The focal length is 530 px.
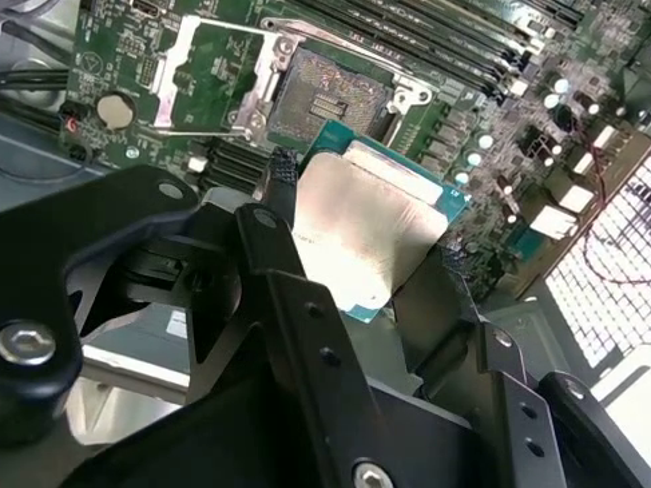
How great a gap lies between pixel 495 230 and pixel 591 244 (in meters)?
0.07

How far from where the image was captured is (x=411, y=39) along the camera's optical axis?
28.7 centimetres

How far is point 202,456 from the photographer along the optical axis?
0.202 ft

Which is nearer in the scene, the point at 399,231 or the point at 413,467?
the point at 413,467

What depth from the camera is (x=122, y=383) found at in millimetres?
222

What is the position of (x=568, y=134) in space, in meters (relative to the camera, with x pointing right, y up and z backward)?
(0.142, 0.064, -0.313)

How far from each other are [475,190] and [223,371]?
274 mm

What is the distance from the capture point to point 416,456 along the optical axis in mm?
78

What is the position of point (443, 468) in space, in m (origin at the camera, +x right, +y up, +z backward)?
(0.017, -0.033, -0.078)

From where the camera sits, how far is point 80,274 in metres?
0.08

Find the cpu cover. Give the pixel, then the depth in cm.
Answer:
[205, 70], 29.9 cm

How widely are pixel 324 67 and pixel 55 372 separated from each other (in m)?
0.26

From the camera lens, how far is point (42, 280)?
0.07 m

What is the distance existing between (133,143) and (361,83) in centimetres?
14.2

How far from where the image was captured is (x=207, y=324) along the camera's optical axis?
107mm

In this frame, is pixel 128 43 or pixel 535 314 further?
pixel 535 314

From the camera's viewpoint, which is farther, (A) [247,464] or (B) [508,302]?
(B) [508,302]

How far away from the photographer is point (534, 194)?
333mm
